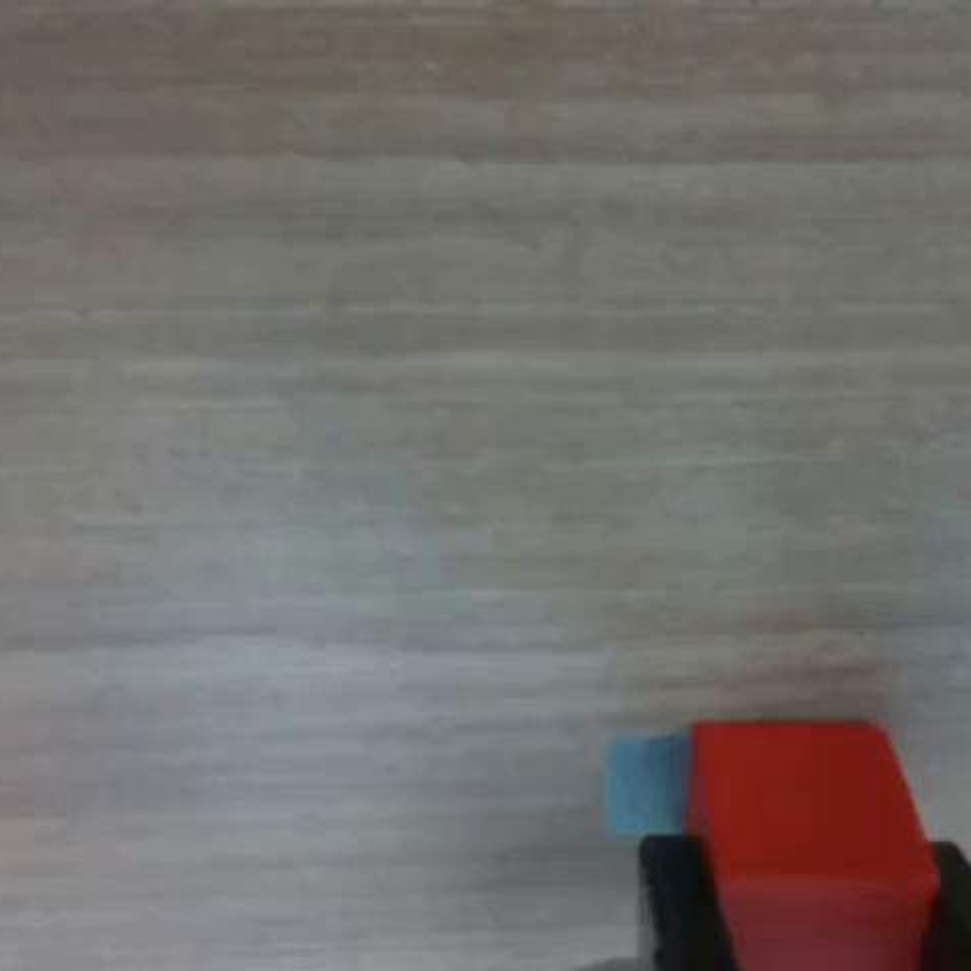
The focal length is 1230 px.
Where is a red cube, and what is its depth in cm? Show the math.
Position in the image: (802, 810)
Edge pixels: (707, 846), (929, 846)
Size in the image = 929 − 707 = 222 px
Real size ≈ 2.5 cm
Distance = focal length × real size / size in the image = 1230 × 2.5 / 222 = 13.9 cm
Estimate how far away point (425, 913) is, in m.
0.181
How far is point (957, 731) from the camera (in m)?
0.166
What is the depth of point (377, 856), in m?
0.174
